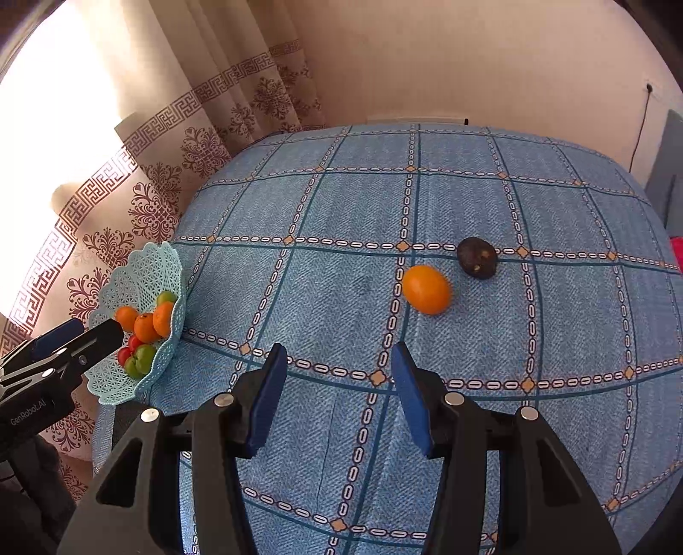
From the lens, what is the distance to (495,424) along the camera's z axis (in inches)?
2.55

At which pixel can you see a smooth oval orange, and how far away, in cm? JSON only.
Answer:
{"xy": [426, 288], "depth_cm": 19.8}

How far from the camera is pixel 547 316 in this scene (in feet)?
0.583

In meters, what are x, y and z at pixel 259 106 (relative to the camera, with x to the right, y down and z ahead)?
(-0.231, -0.509, 0.617)

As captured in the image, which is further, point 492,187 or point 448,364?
point 492,187

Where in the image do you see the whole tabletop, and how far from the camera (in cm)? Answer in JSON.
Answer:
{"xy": [341, 213], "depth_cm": 29.6}

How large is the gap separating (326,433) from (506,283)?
202mm

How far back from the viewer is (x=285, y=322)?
240 mm

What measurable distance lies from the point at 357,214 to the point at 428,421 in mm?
251

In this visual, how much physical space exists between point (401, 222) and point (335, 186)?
105 mm

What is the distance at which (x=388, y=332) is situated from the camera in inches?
8.49

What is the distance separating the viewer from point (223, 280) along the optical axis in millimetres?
289

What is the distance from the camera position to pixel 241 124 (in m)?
0.517

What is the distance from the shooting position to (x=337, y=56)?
708 millimetres

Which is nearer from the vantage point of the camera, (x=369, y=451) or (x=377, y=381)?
(x=369, y=451)

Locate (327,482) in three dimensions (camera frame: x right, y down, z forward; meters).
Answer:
(-0.009, 0.155, 0.159)

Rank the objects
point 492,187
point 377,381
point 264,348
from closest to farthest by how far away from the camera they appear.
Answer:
point 377,381
point 264,348
point 492,187

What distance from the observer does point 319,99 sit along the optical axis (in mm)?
890

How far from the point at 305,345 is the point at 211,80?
1.918ft
